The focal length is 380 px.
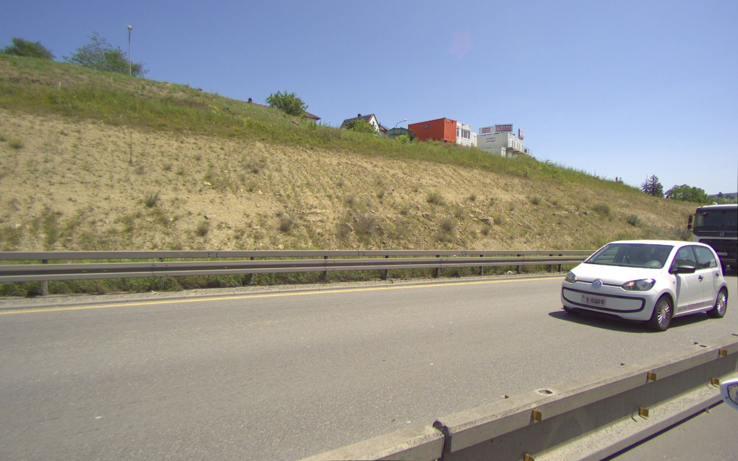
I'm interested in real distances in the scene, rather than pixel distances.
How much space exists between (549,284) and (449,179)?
50.4ft

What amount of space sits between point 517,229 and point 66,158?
21808 millimetres

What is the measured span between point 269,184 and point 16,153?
8774mm

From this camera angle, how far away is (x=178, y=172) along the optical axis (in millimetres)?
15701

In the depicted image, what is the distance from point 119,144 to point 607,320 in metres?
18.2

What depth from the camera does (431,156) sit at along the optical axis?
2846 centimetres

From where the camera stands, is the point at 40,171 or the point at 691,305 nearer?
the point at 691,305

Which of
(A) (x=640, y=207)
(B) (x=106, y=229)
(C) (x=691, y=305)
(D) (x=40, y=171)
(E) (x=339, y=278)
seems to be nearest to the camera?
(C) (x=691, y=305)

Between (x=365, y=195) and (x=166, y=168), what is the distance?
29.9ft

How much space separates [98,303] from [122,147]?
1134cm

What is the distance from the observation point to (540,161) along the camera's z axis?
118 ft

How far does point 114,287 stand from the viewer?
7.98m

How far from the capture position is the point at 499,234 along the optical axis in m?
21.0

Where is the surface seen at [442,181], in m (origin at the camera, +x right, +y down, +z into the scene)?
(4.65, -3.29, 24.84)

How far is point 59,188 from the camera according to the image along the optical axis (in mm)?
12638

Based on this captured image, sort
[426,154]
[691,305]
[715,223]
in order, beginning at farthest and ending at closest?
1. [426,154]
2. [715,223]
3. [691,305]

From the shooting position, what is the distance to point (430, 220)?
767 inches

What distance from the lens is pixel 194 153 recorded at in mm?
17191

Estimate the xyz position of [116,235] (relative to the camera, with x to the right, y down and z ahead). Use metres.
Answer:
(-7.84, 0.07, 11.63)

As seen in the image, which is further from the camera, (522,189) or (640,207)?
(640,207)

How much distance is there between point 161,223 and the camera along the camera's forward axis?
1281 centimetres

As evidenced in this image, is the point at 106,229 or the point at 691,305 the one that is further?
the point at 106,229

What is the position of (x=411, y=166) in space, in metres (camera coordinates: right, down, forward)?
(2.66, -4.33, 25.33)
